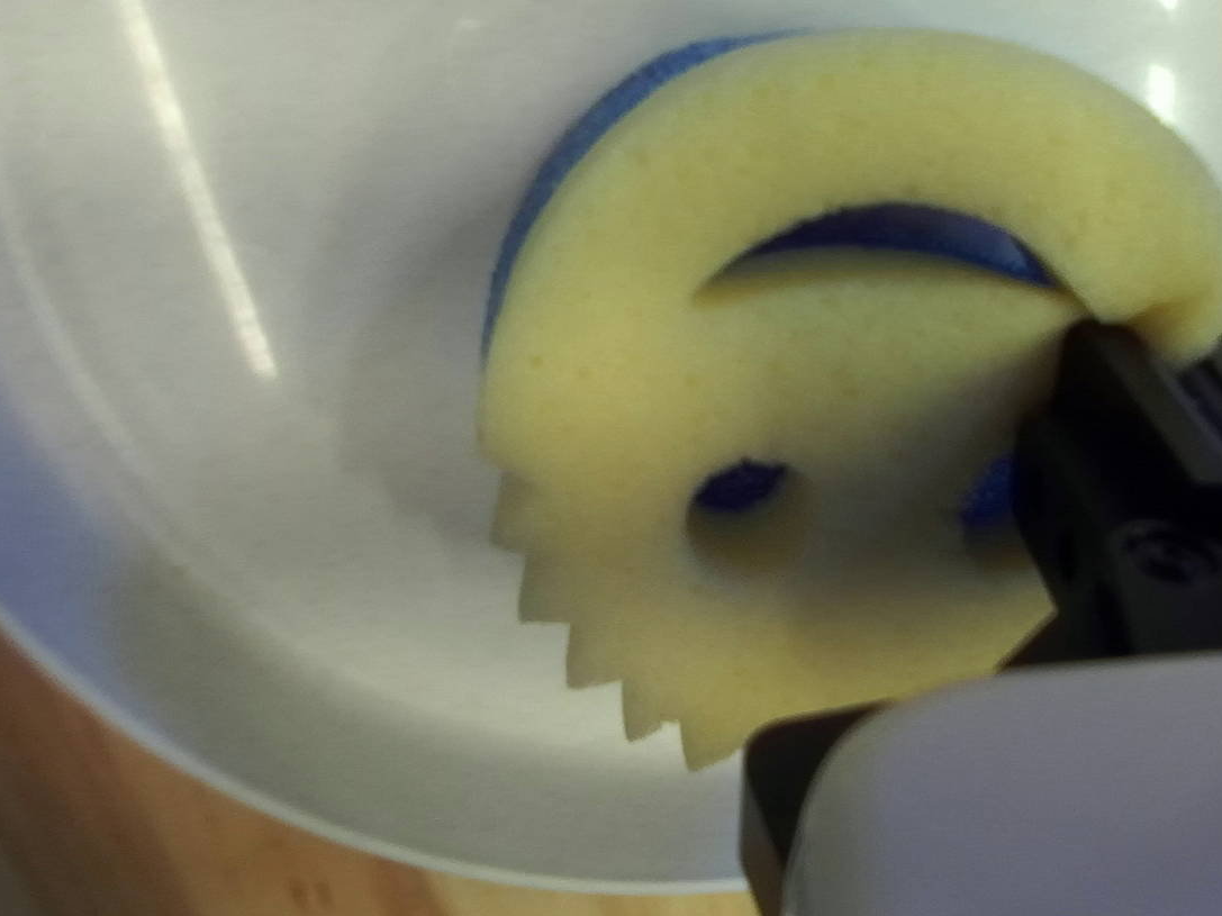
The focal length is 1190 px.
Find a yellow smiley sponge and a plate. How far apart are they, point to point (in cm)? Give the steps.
Yellow smiley sponge: pixel (840, 345), depth ≈ 14.4 cm
Plate: pixel (325, 682), depth ≈ 19.4 cm
Offset in the image plane ≈ 9.2 cm
Depth offset = 19.4 - 14.4 = 5.0 cm
Total distance = √(offset in the image plane² + depth offset²) = √(9.2² + 5.0²) = 10.5 cm
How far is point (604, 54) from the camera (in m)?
0.16
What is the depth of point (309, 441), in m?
0.18
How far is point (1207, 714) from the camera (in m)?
0.07
